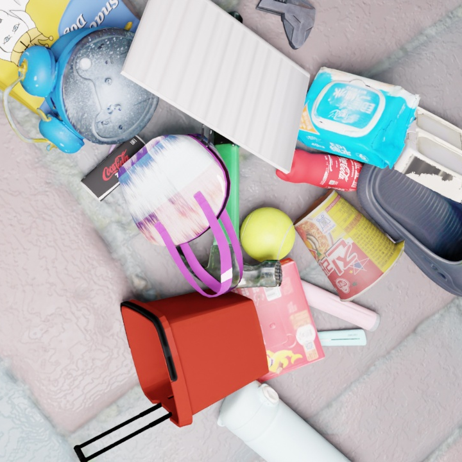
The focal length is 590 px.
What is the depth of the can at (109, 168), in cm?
65.5
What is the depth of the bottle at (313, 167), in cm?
73.4
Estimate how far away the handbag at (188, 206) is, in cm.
62.4
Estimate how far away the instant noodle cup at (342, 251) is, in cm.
71.8
